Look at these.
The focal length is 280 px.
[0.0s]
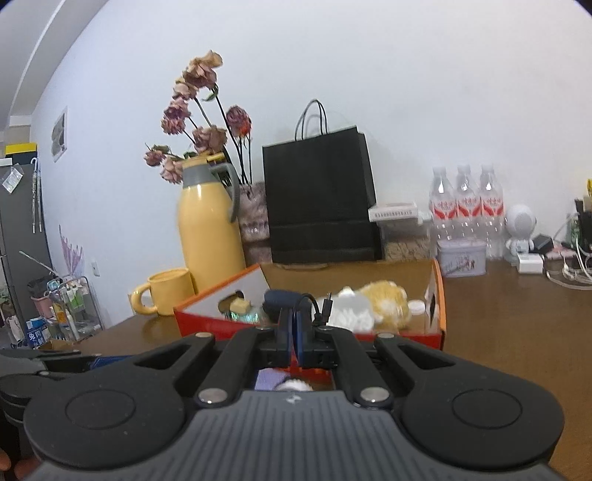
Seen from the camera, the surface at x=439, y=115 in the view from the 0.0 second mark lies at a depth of 55.1 centimetres.
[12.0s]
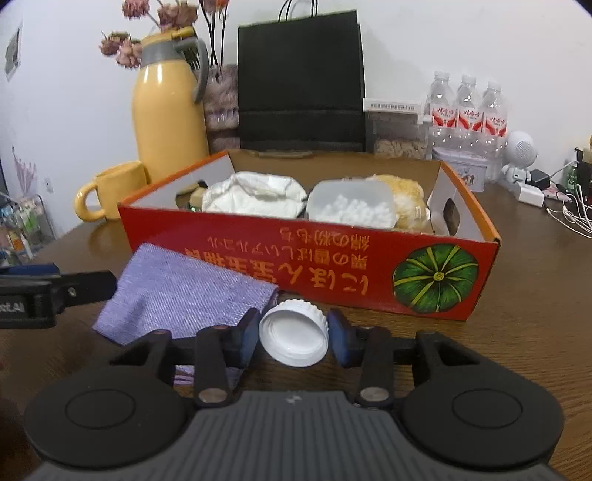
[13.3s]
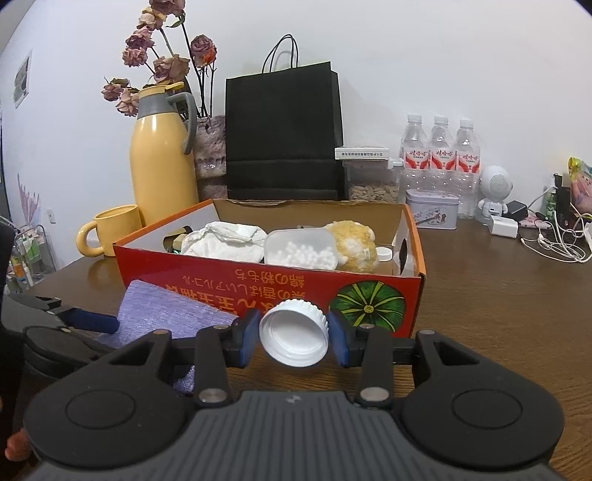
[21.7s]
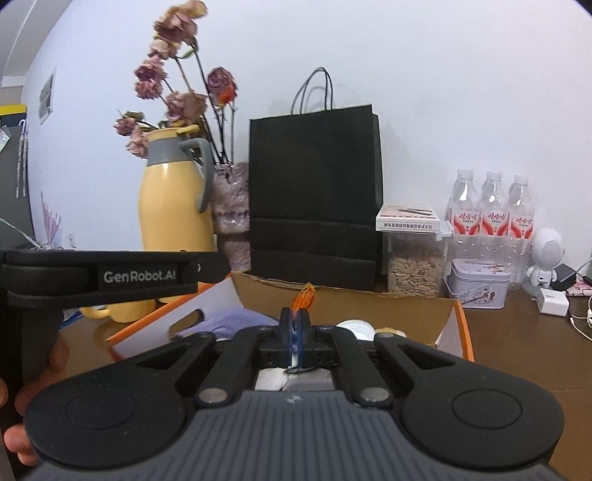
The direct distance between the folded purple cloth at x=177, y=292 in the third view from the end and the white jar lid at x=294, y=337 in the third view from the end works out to 10.1 centimetres.
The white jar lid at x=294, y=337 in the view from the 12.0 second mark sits 14.1 centimetres from the camera.
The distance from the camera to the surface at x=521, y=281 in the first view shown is 39.5 centimetres.
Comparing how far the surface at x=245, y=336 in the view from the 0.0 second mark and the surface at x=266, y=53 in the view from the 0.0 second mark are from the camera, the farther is the surface at x=266, y=53 in the view from the 0.0 second mark.
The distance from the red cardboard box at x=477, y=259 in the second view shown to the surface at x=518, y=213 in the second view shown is 33.7 centimetres.
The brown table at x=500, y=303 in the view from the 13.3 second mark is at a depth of 24.7 centimetres.
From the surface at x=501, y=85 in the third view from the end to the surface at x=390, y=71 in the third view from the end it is 26.6 centimetres.
